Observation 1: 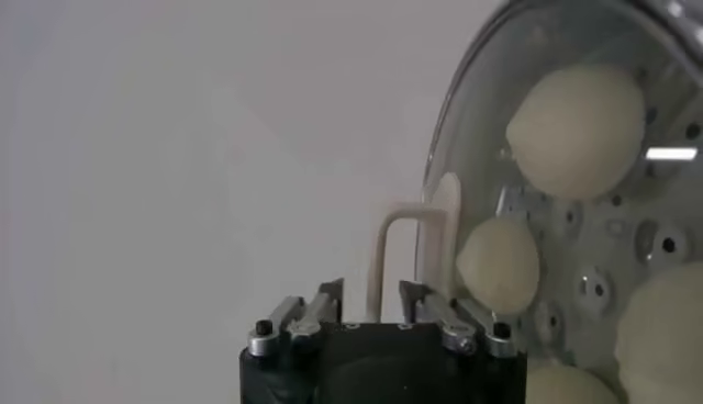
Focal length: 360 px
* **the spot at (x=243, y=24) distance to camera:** 47.3 centimeters
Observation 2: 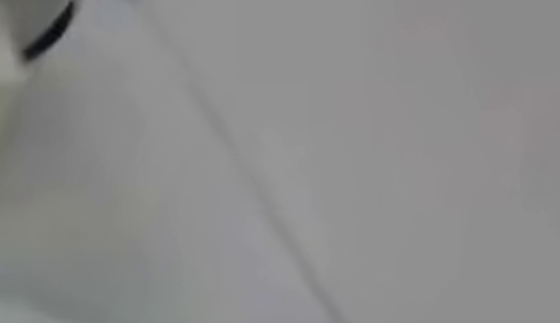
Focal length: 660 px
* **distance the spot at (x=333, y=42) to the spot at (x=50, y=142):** 25.6 centimeters
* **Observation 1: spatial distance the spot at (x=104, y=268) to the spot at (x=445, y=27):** 58.2 centimeters
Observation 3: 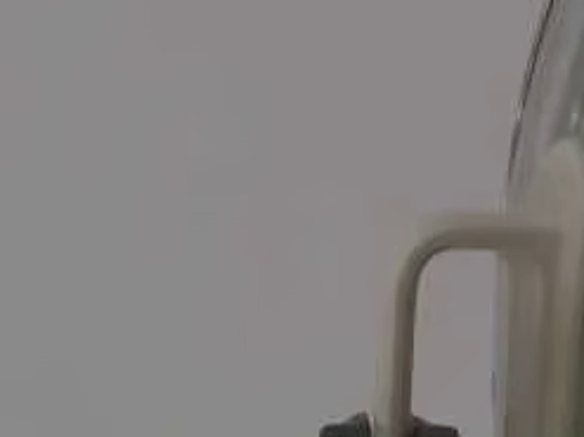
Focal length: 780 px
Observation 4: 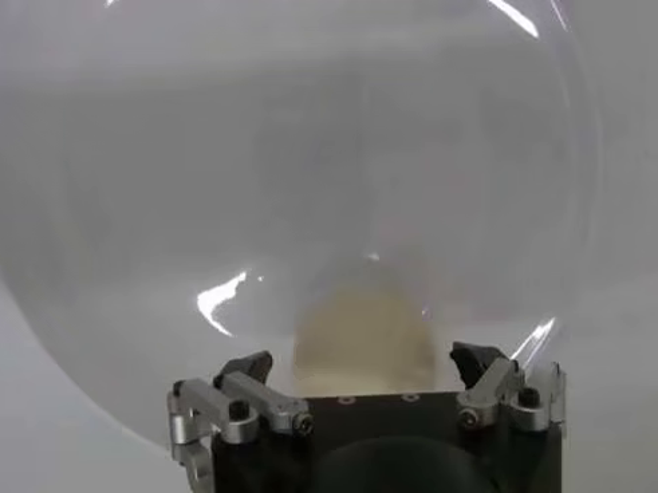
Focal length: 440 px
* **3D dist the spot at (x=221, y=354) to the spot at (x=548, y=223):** 20.0 centimeters
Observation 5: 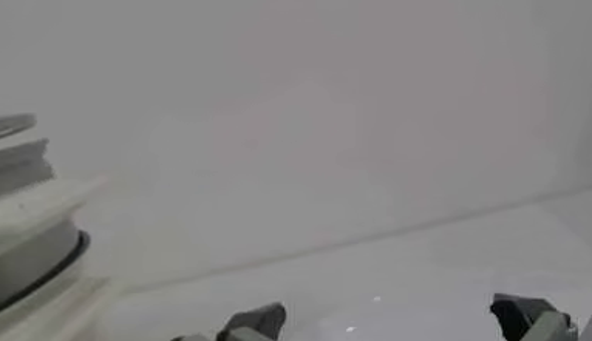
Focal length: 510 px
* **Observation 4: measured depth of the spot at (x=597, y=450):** 27.5 centimeters
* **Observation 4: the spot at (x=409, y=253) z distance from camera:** 24.7 centimeters
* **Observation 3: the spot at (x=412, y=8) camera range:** 47.9 centimeters
